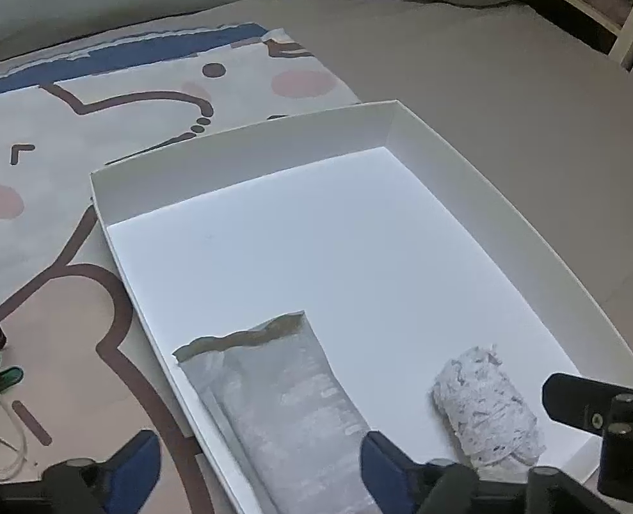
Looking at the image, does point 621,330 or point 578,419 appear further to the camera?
point 621,330

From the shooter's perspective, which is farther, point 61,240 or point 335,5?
point 335,5

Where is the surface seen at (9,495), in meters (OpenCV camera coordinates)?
(-0.061, 0.046, 0.073)

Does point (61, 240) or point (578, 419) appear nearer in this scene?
point (578, 419)

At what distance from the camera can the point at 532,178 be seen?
0.518 m

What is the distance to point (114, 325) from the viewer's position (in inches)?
11.07

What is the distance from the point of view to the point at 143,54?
1.631 feet

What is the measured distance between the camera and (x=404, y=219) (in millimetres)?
392

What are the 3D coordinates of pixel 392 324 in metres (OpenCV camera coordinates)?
(0.051, 0.044, 0.322)

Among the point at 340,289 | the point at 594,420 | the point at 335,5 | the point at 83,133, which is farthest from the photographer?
the point at 335,5

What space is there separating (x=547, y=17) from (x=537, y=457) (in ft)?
3.957

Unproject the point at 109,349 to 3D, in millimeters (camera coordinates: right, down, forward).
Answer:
(-125, 54, 269)

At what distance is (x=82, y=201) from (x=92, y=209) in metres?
0.015

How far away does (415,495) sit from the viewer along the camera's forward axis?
0.098 meters

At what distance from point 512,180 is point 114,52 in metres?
0.472

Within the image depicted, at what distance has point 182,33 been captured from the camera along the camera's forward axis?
0.551 m

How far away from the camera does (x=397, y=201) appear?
1.331 feet

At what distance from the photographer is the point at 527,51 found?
816 mm

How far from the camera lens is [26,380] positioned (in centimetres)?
24.1

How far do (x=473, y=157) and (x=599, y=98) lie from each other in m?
0.498

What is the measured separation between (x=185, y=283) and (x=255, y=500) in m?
0.149

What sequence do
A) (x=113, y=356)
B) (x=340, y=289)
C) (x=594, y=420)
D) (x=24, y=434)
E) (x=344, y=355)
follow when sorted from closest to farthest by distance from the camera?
(x=594, y=420)
(x=24, y=434)
(x=113, y=356)
(x=344, y=355)
(x=340, y=289)

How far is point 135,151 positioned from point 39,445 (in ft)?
0.853
